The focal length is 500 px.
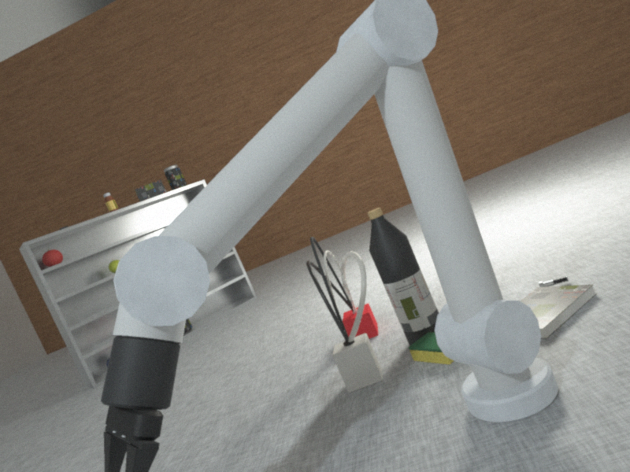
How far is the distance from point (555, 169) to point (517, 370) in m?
2.265

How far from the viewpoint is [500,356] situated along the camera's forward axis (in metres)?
0.668

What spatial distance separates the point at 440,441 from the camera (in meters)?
0.708

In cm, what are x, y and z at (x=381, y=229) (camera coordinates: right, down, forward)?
(14.2, -1.4, 105.3)

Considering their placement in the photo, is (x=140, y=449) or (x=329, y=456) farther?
(x=329, y=456)

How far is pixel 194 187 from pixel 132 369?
7.124 ft

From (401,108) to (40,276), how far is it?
75.63 inches

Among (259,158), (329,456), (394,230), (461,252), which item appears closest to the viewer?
(259,158)

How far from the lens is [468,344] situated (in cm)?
69.4

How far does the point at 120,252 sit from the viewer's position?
2448mm

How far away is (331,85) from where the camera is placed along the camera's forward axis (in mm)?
638

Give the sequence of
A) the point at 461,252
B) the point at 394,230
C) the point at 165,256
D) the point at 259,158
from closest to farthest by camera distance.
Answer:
1. the point at 165,256
2. the point at 259,158
3. the point at 461,252
4. the point at 394,230

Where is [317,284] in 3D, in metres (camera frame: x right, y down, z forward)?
(0.006, 0.100, 1.020)

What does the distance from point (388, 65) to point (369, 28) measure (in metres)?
0.055

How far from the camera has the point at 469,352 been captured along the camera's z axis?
0.695 metres

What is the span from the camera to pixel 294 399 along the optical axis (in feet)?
3.556

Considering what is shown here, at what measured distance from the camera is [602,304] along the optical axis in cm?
90.6

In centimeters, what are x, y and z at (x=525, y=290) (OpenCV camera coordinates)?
(48.2, 12.5, 113.3)

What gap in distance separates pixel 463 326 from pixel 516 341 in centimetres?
7.3

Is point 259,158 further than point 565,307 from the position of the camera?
No

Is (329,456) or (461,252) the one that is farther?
(329,456)

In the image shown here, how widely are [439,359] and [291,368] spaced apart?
46.9 centimetres

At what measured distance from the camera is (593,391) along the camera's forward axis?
0.673m
